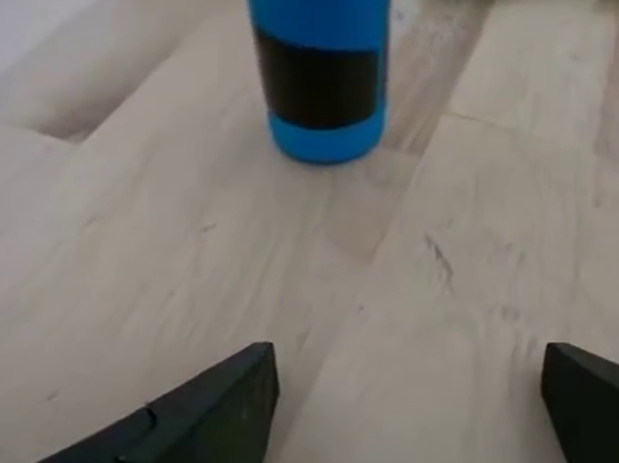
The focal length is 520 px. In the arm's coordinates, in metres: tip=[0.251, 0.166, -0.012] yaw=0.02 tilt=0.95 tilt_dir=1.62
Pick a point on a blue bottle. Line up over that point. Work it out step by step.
Blue bottle: at (319, 20)
Where the gripper would land: (406, 374)
Offset right in the picture ≈ -0.017 m
Offset up in the picture ≈ 0.062 m
Picture right, in the arm's axes = (cos(yaw), sin(yaw)) = (cos(0.02), sin(0.02)) = (1.000, 0.020)
Picture up, in the arm's axes = (-sin(yaw), cos(yaw)) = (-0.020, 1.000)
Move = offset right × picture right + offset up × picture up = -0.017 × (1.000, 0.020) + 0.062 × (-0.020, 1.000) = (-0.018, 0.062) m
Target = tip + move = (0.251, 0.166) + (-0.018, 0.062) = (0.233, 0.228) m
Length of the move = √((-0.018)² + 0.062²) = 0.065 m
Already lined up (within 0.02 m)? 0.065 ≥ 0.02, so no
